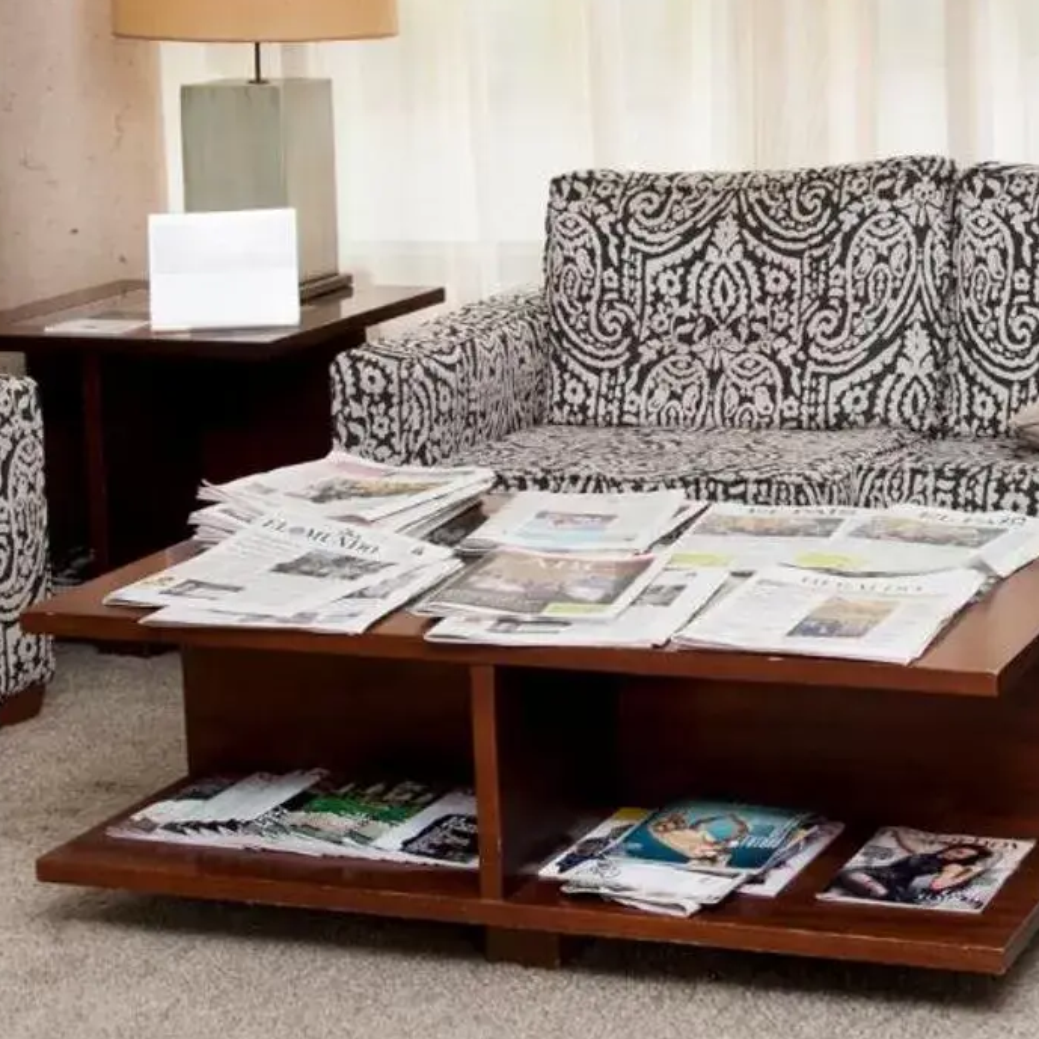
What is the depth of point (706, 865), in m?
3.670
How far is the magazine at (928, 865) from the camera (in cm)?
363.1
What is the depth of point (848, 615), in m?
3.580
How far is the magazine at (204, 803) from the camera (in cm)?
387.7
